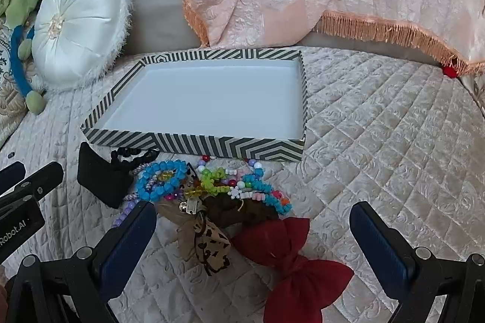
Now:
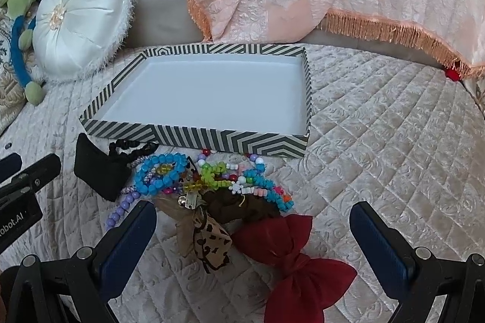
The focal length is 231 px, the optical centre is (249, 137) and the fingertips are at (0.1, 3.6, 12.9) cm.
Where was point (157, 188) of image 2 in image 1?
[158, 195]
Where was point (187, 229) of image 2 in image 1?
[188, 234]
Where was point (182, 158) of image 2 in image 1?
[182, 165]
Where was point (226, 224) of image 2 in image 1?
[226, 228]
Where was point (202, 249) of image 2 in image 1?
[203, 252]
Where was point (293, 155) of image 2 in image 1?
[290, 159]
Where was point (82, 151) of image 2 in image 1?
[85, 159]
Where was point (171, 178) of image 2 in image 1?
[172, 185]
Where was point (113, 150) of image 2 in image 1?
[115, 158]
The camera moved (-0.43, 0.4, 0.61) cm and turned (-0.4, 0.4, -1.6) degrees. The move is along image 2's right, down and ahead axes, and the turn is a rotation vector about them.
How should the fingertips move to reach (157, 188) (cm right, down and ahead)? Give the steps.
Match in image 1: (158, 195)
Lens distortion: small
Without the rotation = (158, 195) rotated by (0.4, -0.4, 1.6) degrees = (155, 191)
Shift in y = 191 - 188 = 3 px, too small to triangulate
Depth by eye ≈ 21.4 cm
Right of the camera ≈ -9.2 cm
Down from the camera ≈ 5.1 cm
From the fingertips = (right, down, depth) - fingertips = (-9.2, 5.1, 21.4) - (0.1, 3.6, 12.9) = (-9.3, 1.5, 8.5) cm
Would closing now pinch that exact spot? no
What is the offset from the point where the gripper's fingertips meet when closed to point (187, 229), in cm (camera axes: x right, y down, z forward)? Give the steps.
Match in image 1: (188, 234)
Lens distortion: too large to triangulate
Depth by eye ≈ 16.0 cm
Right of the camera ≈ -4.7 cm
Down from the camera ≈ 6.9 cm
From the fingertips = (right, down, depth) - fingertips = (-4.7, 6.9, 16.0) - (0.1, 3.6, 12.9) = (-4.8, 3.3, 3.1) cm
Would closing now pinch that exact spot? no
